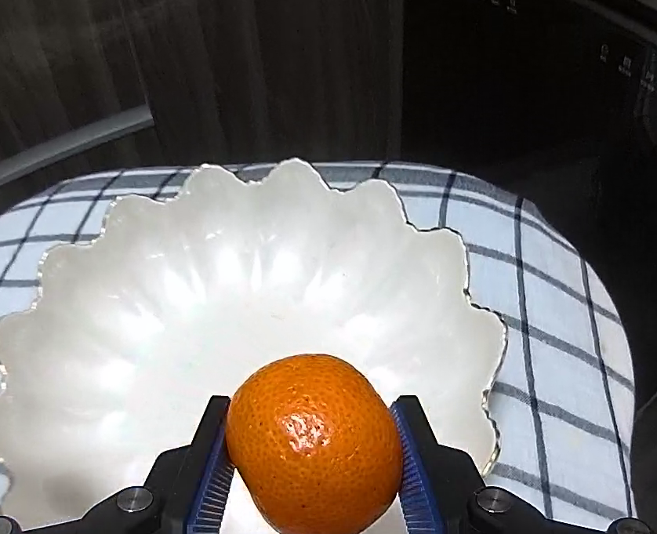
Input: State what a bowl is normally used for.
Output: Holding or serving food.
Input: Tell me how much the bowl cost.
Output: Can't tell from the photo.
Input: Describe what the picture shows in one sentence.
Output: A gripper with black and blue fingers holds an orange citrus fruit over a white scalloped bowl on a surface covered with a checked cloth.
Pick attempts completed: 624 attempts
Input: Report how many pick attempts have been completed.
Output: 624 pick attempts have been completed.
Input: How far away from the viewer does pixel <591, 277> sit?
Output: 33.3 cm
Input: I need to know: is the tangerine at <312, 448> nearer the camera than pixel <59, 154> is?
Output: yes
